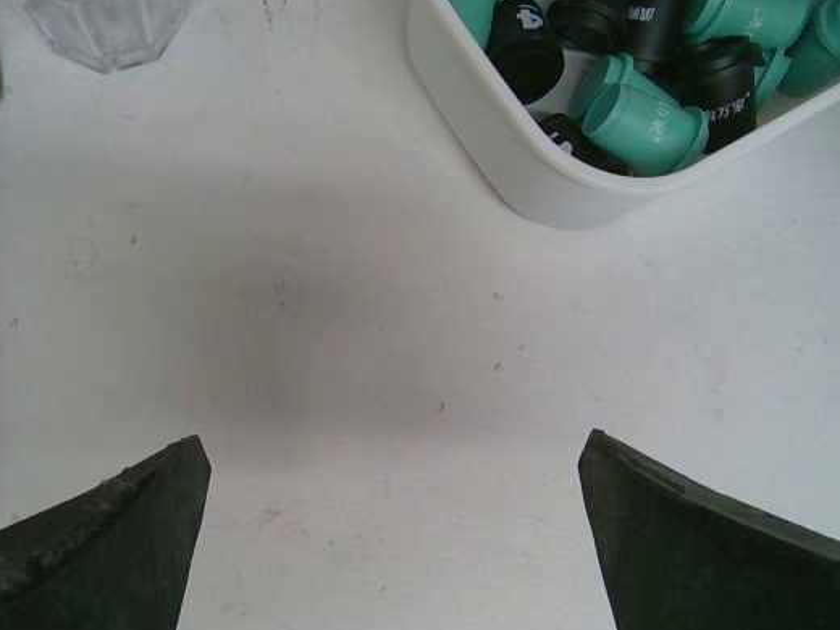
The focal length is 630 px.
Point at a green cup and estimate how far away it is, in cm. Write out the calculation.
Location: (734, 2)
Endpoints: (690, 3), (809, 13)
Size in the image = √((809 − 690)² + (13 − 3)²) = 119 px
True size ≈ 5.2 cm
Distance = focal length × true size ÷ size in the image = 630 × 5.2 ÷ 119 = 27.5 cm
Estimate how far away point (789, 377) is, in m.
0.29
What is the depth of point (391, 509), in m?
0.26
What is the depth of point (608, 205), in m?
0.25
